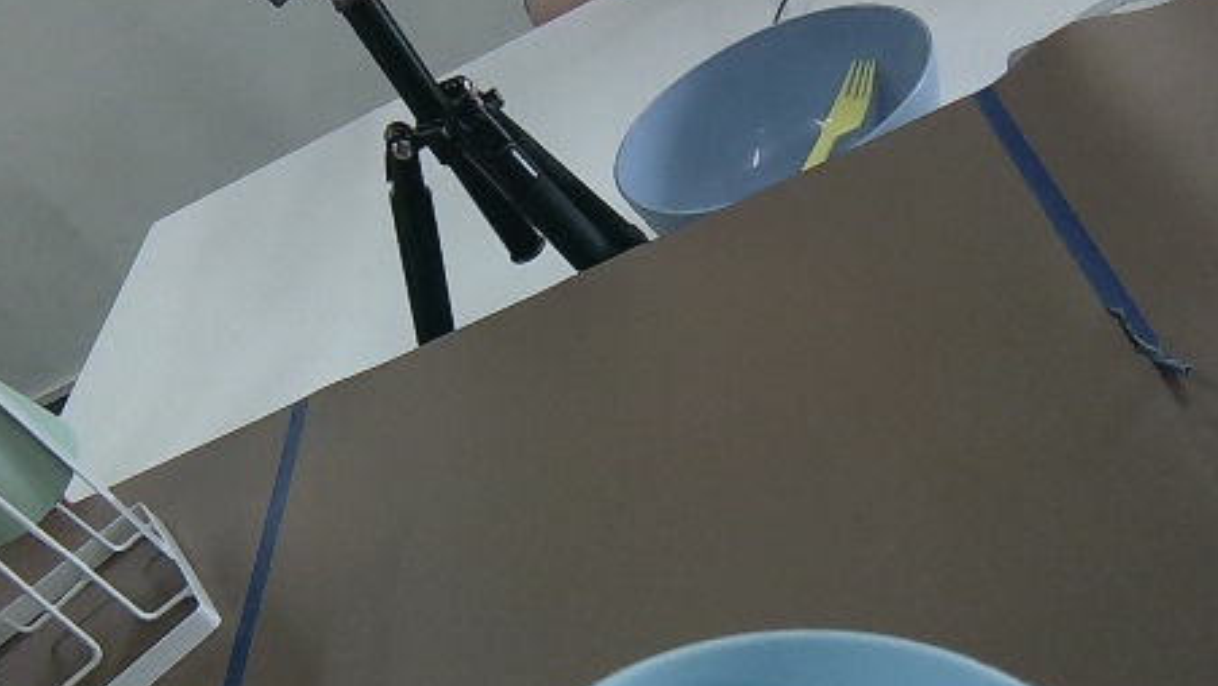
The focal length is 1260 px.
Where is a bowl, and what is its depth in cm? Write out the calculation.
Pixel: (730, 130)
Opposite edges: (617, 178), (927, 32)
Size in pixels = sqrt((927 - 617)^2 + (178 - 32)^2) = 343 px
Actual size ≈ 19.3 cm
Distance from the camera = focal length * actual size / size in pixels = 1260 * 19.3 / 343 = 70.9 cm
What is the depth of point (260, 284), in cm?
109.0
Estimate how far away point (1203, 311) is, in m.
0.451
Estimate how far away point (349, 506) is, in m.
0.600
